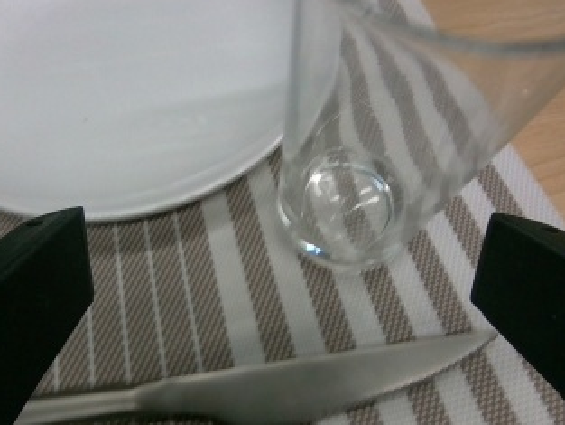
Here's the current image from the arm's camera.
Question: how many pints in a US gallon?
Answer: There are 8 US pints in a US gallon.

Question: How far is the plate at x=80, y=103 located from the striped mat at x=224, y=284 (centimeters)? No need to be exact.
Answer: That's roughly 11 cm.

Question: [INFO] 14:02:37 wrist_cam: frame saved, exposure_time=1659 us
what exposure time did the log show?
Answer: 1659 us

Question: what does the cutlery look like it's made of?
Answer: silvery metal

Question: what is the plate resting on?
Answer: a striped placemat

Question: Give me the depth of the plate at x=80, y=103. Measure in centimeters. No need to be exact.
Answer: Roughly 18 cm.

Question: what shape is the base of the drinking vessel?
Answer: Its base is round.

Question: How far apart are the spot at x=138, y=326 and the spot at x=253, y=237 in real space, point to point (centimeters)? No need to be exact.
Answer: 6 cm

